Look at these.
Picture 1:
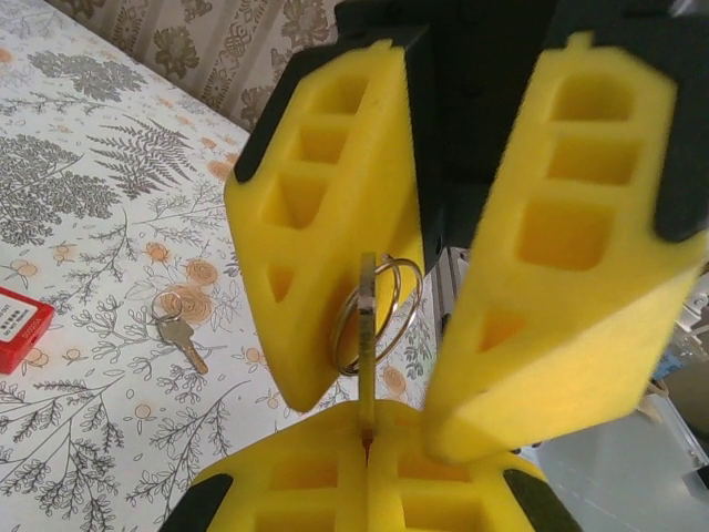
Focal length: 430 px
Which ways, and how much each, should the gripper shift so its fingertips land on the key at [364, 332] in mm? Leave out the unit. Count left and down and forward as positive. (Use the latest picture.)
1, -33, -13
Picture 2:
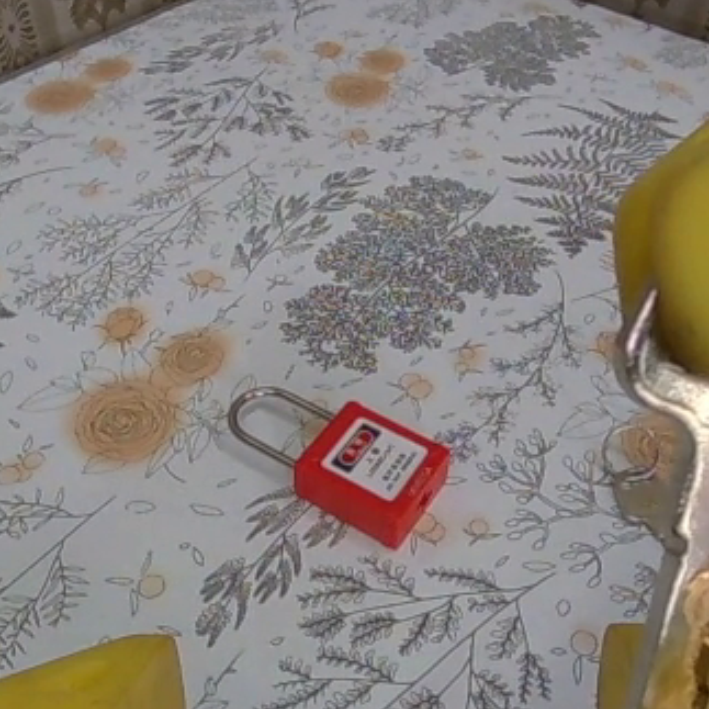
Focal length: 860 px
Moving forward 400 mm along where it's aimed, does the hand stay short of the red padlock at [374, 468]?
no
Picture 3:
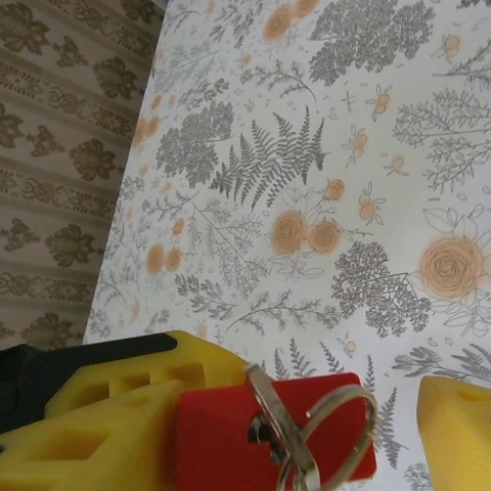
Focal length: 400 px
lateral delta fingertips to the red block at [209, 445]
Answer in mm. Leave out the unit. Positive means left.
19
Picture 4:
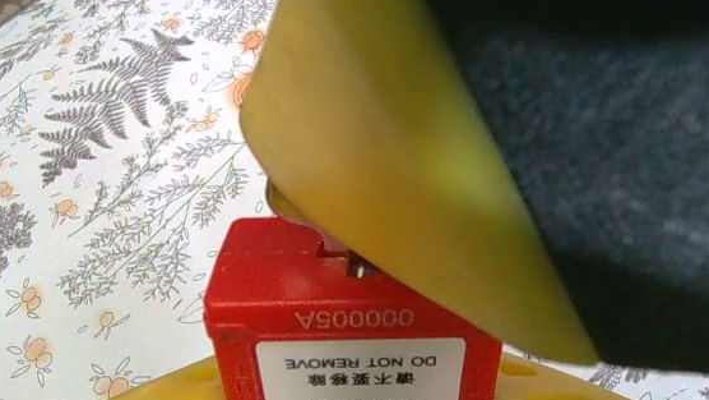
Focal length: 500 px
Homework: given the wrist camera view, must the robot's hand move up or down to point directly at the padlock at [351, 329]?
up
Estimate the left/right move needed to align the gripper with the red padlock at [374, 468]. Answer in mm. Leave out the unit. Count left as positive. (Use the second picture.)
1
